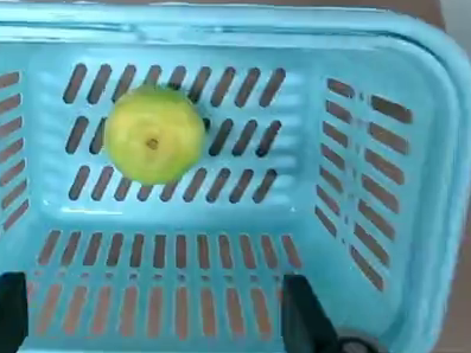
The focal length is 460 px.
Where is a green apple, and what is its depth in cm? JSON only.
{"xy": [153, 124], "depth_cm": 35.6}
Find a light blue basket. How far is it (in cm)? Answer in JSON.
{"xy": [341, 113], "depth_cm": 36.4}
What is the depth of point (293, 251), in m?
0.401
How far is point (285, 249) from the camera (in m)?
0.405
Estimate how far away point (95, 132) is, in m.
0.421
